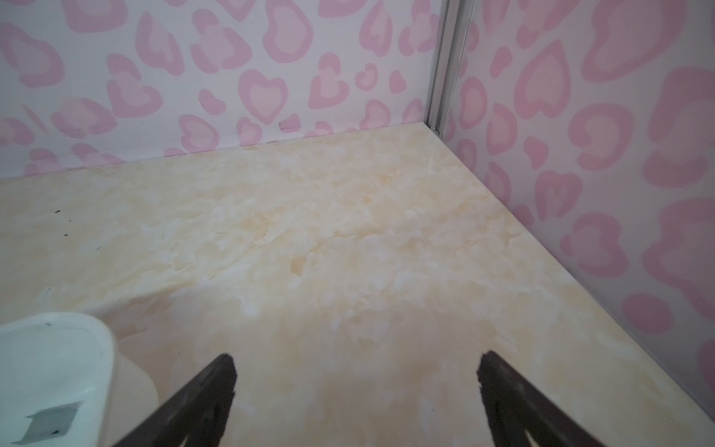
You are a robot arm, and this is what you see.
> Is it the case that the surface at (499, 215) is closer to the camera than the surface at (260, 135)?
Yes
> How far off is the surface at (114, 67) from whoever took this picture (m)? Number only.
0.330
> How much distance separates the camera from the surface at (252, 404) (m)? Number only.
0.157
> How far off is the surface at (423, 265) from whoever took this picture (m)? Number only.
0.237
